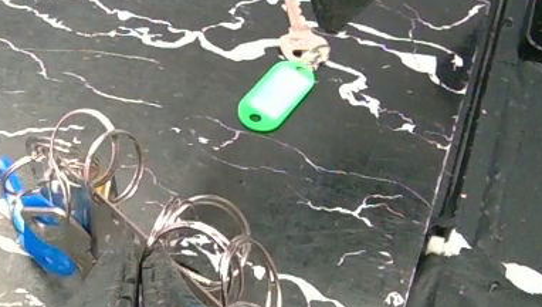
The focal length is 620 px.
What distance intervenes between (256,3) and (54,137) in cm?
13.9

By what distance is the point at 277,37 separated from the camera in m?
0.33

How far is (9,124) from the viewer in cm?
27.1

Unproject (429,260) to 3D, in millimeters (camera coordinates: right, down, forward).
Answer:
(64, 45, 269)

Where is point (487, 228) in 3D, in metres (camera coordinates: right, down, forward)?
(0.090, 0.032, 0.283)

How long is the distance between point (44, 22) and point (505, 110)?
23.7 centimetres

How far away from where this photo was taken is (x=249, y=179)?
274mm

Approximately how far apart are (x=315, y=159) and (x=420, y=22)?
116 mm

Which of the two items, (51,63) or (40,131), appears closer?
(40,131)

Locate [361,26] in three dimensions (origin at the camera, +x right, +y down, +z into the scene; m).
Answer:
(0.046, -0.067, 0.346)

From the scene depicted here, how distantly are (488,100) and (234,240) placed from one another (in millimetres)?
156

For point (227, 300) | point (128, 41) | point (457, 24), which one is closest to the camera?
point (227, 300)

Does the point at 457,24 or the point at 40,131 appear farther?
the point at 457,24

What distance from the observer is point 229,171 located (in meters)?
0.28

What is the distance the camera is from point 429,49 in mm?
343

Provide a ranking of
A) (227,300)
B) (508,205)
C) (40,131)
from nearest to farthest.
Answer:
(227,300), (40,131), (508,205)

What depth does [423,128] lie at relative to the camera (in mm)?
309

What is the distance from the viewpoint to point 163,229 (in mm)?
239

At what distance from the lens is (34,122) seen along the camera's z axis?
0.27 meters

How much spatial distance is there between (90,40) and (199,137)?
0.274 ft

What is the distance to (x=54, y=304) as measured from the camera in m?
0.22

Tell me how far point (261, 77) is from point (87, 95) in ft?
0.28
